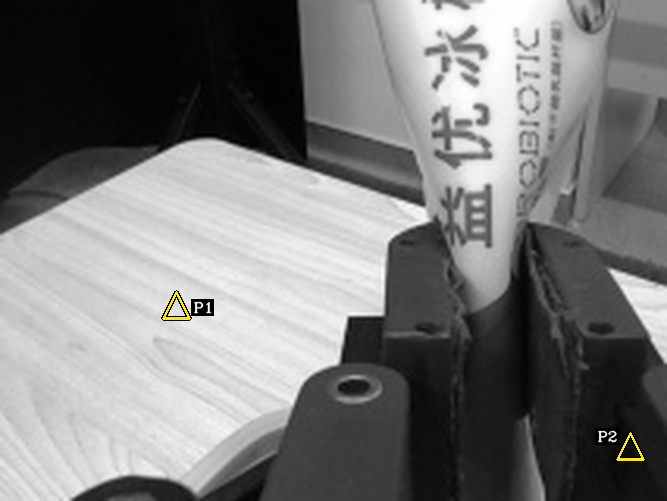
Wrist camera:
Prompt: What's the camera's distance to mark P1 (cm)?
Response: 39 cm.

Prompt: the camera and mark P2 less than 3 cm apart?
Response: No.

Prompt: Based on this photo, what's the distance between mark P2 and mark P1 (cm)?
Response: 34 cm.

